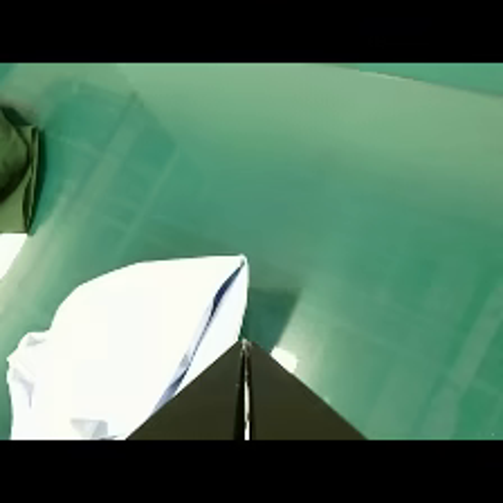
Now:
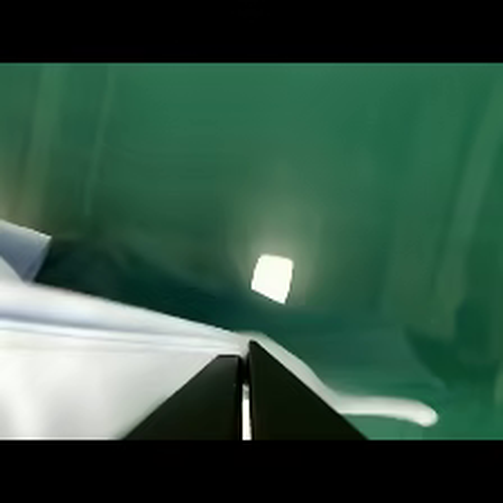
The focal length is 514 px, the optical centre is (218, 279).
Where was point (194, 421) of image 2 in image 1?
on the gripper
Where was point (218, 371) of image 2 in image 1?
on the gripper
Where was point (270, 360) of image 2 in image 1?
on the gripper
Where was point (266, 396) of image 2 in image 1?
on the gripper
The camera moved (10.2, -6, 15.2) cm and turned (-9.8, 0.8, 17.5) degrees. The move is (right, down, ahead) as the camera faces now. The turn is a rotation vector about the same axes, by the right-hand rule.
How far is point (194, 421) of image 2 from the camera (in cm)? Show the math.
Match in image 1: it moves with the camera, so can't triangulate
Estimated depth ≈ 11.1 cm
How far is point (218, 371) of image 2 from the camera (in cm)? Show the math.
Match in image 1: it moves with the camera, so can't triangulate
Estimated depth ≈ 13.9 cm
